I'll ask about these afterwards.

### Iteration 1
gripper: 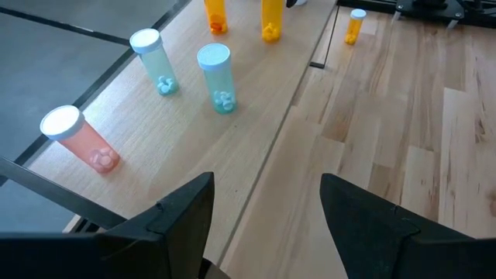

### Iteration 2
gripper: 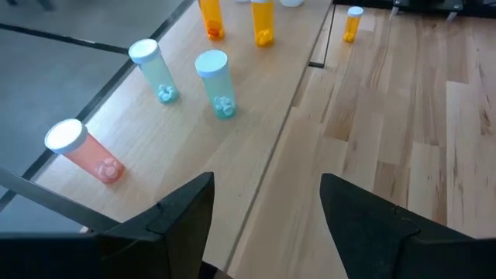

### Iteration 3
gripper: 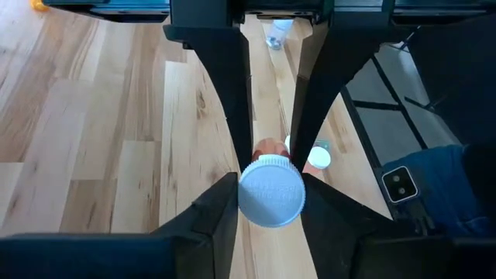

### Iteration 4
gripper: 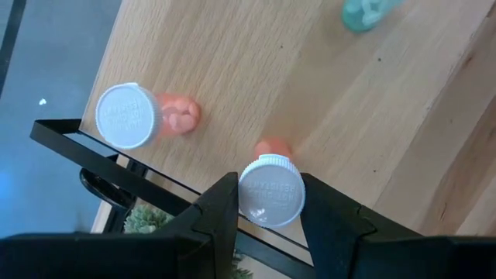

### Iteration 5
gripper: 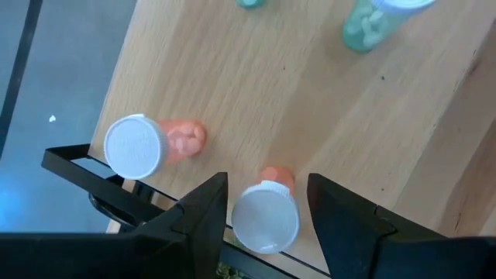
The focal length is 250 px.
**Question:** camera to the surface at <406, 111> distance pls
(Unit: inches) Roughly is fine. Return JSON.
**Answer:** {"answer_in": 5}

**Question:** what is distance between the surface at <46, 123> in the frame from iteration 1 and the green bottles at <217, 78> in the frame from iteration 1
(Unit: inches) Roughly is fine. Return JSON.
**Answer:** {"answer_in": 5}

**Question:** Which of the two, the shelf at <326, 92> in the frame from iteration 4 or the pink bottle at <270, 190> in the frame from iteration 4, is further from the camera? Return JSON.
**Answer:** {"answer": "shelf"}

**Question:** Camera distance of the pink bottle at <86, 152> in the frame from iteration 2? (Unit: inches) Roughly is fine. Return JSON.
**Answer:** {"answer_in": 7}

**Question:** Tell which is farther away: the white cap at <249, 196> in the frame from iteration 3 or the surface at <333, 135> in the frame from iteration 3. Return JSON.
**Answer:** {"answer": "surface at <333, 135> in the frame from iteration 3"}

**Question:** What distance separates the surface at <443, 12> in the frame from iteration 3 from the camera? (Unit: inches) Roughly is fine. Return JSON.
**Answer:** {"answer_in": 4}

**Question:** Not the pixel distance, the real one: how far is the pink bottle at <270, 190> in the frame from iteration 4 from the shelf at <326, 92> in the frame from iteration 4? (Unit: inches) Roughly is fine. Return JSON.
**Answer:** {"answer_in": 3}

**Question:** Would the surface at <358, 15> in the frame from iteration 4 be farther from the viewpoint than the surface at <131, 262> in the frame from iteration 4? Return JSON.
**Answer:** {"answer": true}

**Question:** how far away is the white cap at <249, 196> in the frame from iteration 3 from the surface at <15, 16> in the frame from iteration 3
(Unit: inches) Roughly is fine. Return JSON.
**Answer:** {"answer_in": 17}

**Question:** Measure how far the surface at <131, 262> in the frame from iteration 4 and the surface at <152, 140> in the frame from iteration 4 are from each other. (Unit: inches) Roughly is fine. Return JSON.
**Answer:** {"answer_in": 3}

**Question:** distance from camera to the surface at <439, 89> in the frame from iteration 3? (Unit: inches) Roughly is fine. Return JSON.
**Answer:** {"answer_in": 79}

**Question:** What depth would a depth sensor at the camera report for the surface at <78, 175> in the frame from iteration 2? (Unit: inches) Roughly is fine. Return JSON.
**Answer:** {"answer_in": 9}

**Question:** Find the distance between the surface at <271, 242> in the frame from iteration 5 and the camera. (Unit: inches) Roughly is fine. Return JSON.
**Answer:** {"answer_in": 4}

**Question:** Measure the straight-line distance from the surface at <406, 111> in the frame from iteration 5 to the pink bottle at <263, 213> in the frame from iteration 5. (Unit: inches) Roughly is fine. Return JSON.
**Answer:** {"answer_in": 4}

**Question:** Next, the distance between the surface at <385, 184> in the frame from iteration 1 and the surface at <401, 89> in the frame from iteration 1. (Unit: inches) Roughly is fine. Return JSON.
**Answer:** {"answer_in": 8}

